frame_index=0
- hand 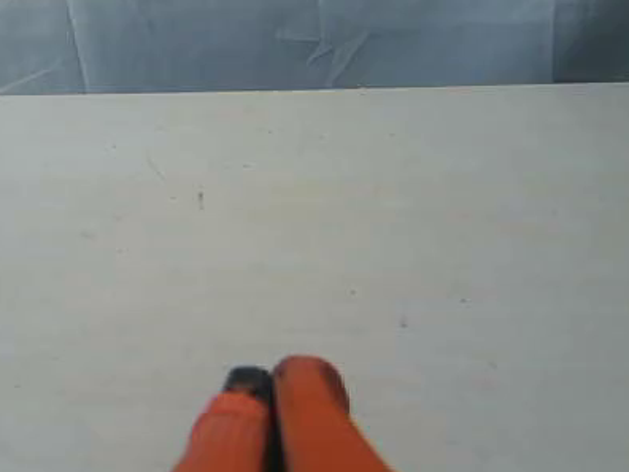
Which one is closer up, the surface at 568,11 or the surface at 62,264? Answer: the surface at 62,264
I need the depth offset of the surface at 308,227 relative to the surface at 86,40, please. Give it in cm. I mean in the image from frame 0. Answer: -29.4 centimetres
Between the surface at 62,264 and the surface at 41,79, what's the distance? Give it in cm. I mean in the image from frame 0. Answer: 41.9 centimetres
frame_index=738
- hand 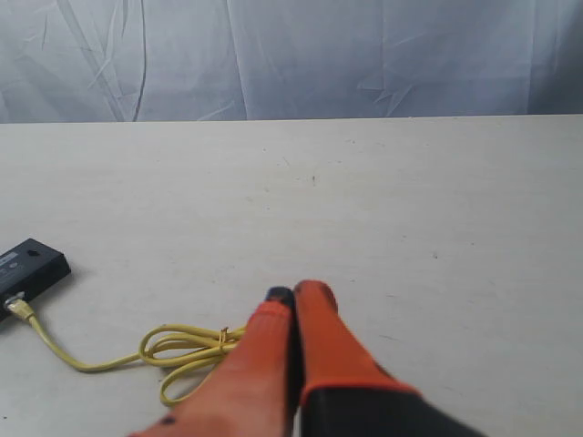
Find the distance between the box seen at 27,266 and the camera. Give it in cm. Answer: 40.1 centimetres
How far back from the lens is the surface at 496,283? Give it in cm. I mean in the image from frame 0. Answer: 44.9 centimetres
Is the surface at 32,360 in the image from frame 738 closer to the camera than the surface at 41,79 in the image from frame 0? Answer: yes
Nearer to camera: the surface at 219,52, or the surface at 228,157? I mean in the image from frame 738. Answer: the surface at 228,157
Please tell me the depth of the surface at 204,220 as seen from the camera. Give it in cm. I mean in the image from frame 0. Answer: 50.9 centimetres
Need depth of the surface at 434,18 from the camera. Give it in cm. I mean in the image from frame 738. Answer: 69.3 centimetres
